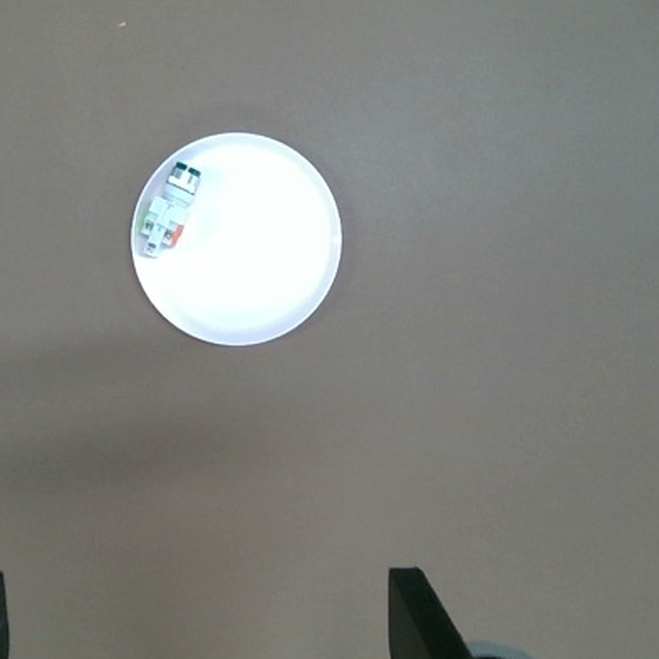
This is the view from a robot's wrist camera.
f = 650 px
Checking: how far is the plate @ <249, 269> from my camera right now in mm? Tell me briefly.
590 mm or so.

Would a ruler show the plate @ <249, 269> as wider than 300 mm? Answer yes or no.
no

